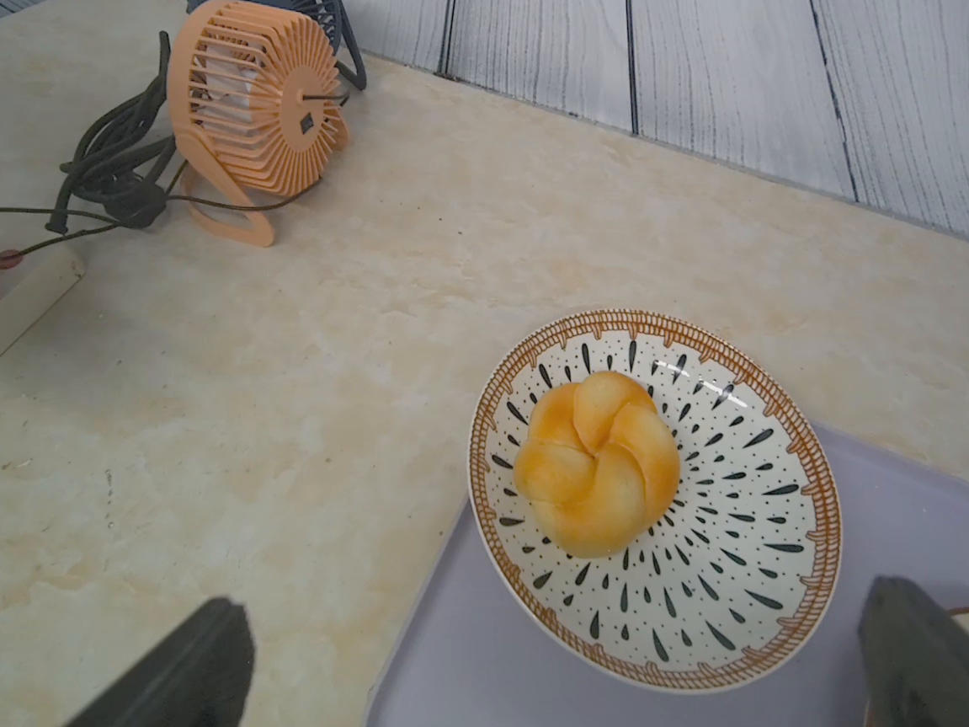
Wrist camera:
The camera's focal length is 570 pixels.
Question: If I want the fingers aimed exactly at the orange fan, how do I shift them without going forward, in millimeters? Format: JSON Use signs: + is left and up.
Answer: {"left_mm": 185, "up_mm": 33}

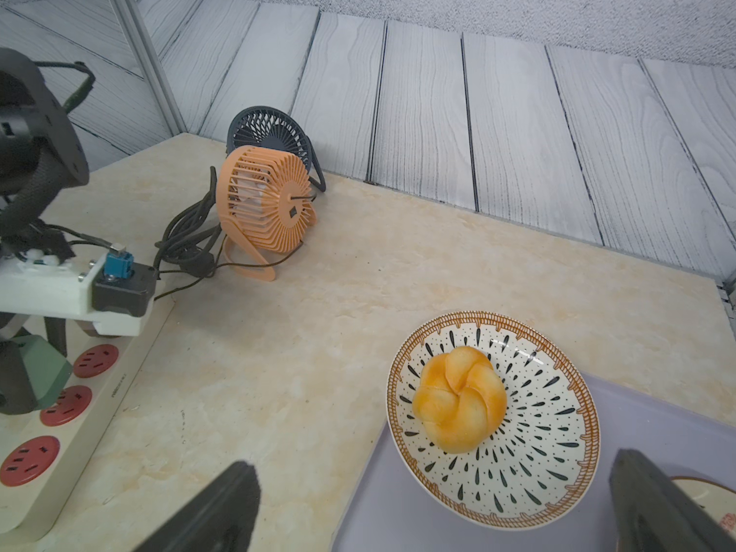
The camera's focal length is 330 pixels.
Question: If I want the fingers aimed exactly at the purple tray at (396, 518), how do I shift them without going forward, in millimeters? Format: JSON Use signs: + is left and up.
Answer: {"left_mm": 20, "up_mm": -200}

